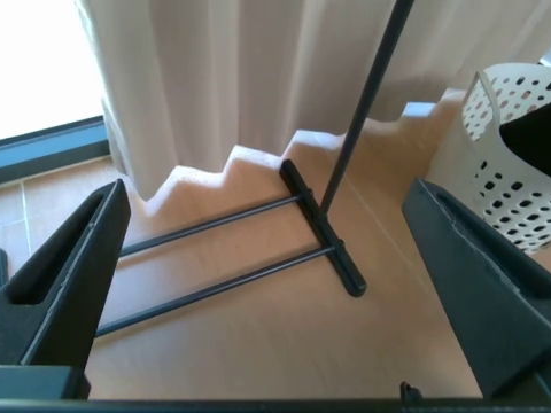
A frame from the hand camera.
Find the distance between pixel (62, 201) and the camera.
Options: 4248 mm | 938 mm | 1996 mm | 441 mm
938 mm
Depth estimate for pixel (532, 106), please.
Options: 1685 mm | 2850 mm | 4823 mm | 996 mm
996 mm
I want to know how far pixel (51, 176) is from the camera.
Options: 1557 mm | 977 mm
977 mm
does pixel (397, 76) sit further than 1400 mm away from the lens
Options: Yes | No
No
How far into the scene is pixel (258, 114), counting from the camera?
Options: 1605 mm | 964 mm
964 mm
